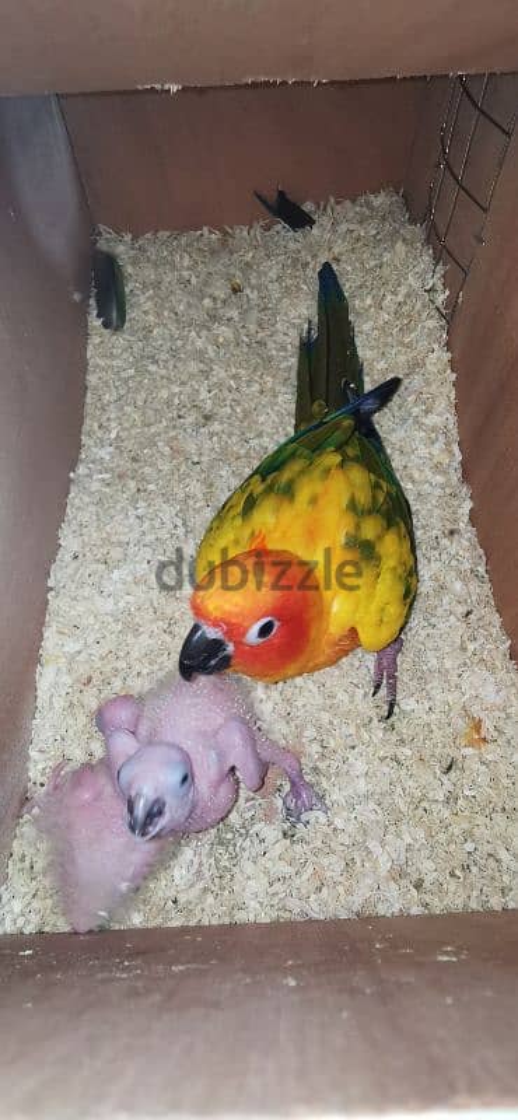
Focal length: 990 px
Question: Find the distance between the sun conure parrot and the camera.
Answer: The z-distance from the camera to the sun conure parrot is 443 mm.

Question: Between the spot at pixel (69, 850) and the sun conure parrot near (310, 532), how far is it?
Answer: A straight line from the sun conure parrot near (310, 532) to the spot at pixel (69, 850) would be 180 mm long.

Question: Range to the spot at pixel (69, 850)?
Answer: In camera coordinates, the spot at pixel (69, 850) has a depth of 446 mm.

Question: Relative to the camera, is the spot at pixel (350, 870) nearer than the spot at pixel (381, 167)? (yes/no)
Answer: yes

Question: In this picture, how far from the camera is the spot at pixel (247, 153)?
Answer: The estimated depth of the spot at pixel (247, 153) from the camera is 640 mm.

Question: Estimate the real-world distance between the spot at pixel (381, 167) and the spot at pixel (350, 870).
Answer: The estimated distance from the spot at pixel (350, 870) to the spot at pixel (381, 167) is 451 mm.

